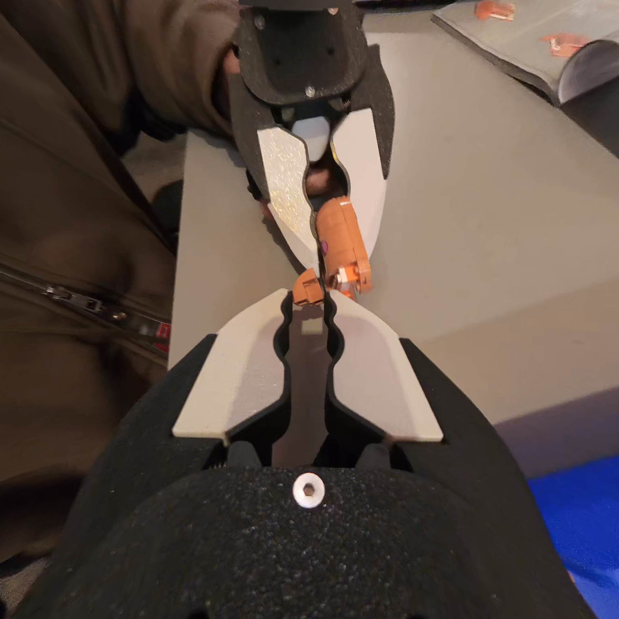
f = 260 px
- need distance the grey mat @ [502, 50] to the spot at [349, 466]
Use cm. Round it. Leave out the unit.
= 41
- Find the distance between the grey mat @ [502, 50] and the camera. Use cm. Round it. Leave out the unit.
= 26
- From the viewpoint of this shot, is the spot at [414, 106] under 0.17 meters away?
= no
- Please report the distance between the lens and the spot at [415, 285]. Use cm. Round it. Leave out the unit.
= 20
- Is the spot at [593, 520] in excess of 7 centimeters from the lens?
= yes
